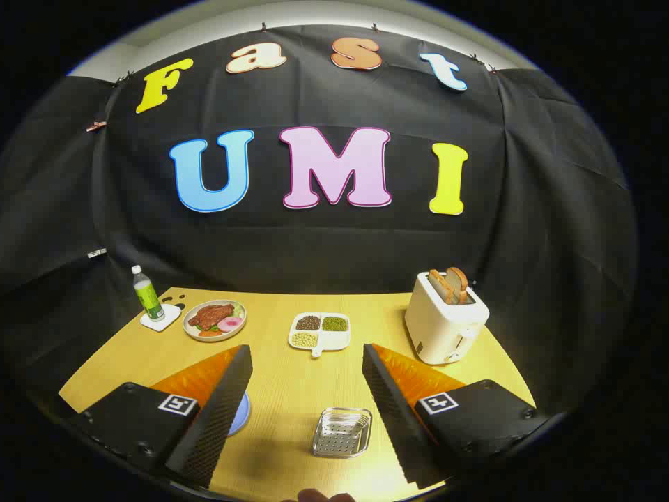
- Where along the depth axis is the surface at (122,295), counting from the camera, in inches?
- Roughly 28.7 in.
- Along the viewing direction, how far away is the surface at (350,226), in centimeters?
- Roughly 73.9 cm.
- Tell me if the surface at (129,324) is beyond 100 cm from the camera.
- Nope.
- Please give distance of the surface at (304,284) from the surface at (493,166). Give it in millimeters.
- Roughly 922 mm.
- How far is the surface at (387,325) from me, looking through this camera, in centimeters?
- Roughly 59.1 cm.
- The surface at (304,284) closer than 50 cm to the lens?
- Nope.
